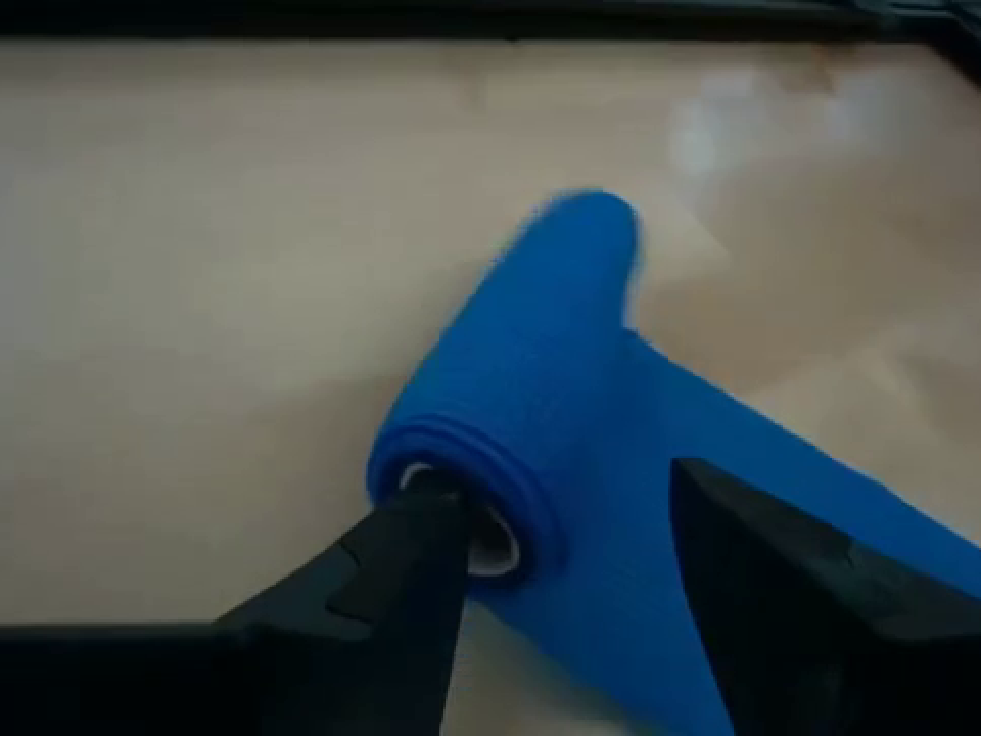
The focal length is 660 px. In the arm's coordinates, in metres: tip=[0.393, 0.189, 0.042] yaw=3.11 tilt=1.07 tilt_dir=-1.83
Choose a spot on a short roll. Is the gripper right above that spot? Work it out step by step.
Short roll: at (526, 389)
Where the gripper would land: (570, 489)
Gap right in the image ≈ -0.009 m
Gap up in the image ≈ 0.016 m
Image right, in the arm's axes = (cos(yaw), sin(yaw)) = (cos(3.11), sin(3.11)) = (-1.000, 0.032)
Image up, in the arm's axes = (-sin(yaw), cos(yaw)) = (-0.032, -1.000)
Move = gap right · image right + gap up · image up = -0.009 · (-1.000, 0.032) + 0.016 · (-0.032, -1.000) = (0.008, -0.016) m
New position = tip + move = (0.393, 0.189) + (0.008, -0.016) = (0.401, 0.173) m
Distance to move = √(0.008² + (-0.016)²) = 0.018 m
Lined up (within 0.02 m)? 0.018 < 0.02, so yes
